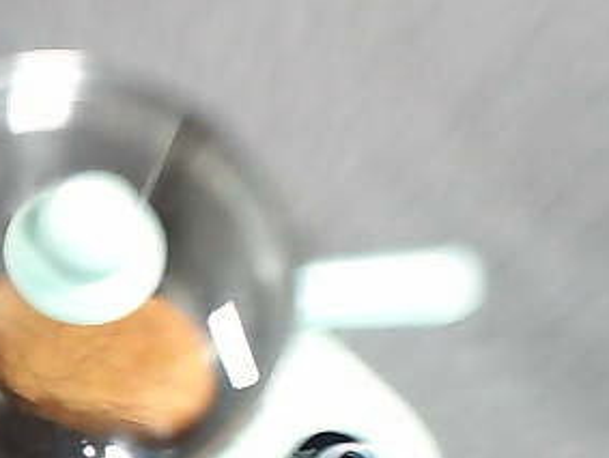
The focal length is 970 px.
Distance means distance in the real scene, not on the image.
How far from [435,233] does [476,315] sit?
50mm

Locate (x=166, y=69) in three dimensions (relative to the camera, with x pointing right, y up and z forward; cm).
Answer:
(-7.5, 8.7, 53.7)

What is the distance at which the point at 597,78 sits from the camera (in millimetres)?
625

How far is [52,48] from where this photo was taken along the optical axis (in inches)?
20.55

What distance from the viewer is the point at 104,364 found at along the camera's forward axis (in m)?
0.31

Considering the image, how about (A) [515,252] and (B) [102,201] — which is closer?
(B) [102,201]

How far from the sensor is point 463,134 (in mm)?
578

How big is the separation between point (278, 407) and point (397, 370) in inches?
4.14

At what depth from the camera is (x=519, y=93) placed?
60.3cm

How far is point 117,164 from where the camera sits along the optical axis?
345 mm

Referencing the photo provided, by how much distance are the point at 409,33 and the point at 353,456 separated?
29.2 centimetres

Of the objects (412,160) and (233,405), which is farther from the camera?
(412,160)

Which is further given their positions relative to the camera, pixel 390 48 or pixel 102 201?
pixel 390 48

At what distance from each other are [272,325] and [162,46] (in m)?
0.26

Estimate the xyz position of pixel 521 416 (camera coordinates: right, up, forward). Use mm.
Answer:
(112, -97, 512)

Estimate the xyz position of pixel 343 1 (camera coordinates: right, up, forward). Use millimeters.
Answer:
(22, 134, 592)

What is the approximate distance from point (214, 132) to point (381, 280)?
3.43 inches

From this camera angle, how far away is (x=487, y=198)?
0.56 m

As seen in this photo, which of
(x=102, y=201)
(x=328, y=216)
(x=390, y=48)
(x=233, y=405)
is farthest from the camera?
(x=390, y=48)

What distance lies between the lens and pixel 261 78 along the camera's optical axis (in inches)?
21.78

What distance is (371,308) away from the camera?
0.38 meters

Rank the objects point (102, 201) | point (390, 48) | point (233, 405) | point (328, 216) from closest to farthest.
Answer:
point (102, 201) → point (233, 405) → point (328, 216) → point (390, 48)

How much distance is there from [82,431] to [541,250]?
32.8 centimetres
